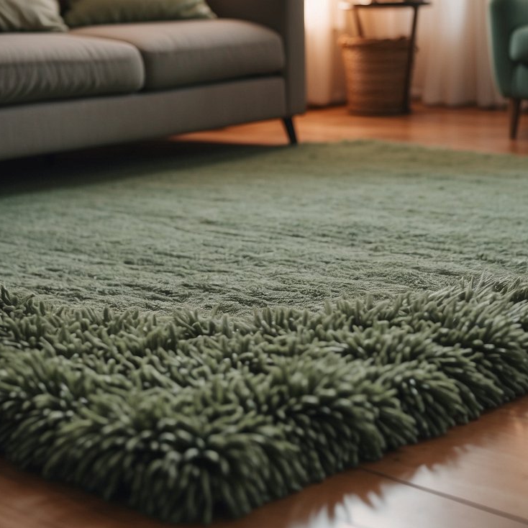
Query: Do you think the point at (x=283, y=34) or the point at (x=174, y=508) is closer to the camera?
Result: the point at (x=174, y=508)
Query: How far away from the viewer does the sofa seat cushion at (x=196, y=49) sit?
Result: about 16.2 feet
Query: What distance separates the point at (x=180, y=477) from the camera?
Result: about 10.1 feet
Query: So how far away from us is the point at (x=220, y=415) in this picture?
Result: about 10.4 feet
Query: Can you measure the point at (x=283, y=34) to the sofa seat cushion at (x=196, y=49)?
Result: about 1.4 feet
